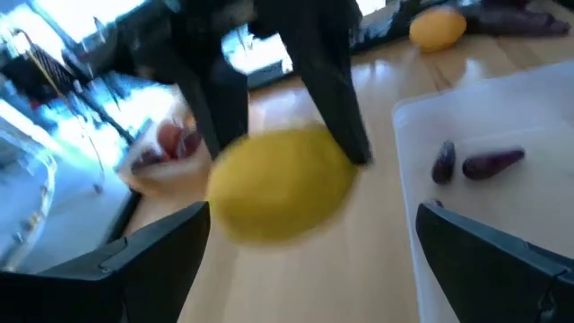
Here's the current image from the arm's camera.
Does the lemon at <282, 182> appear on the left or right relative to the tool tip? left
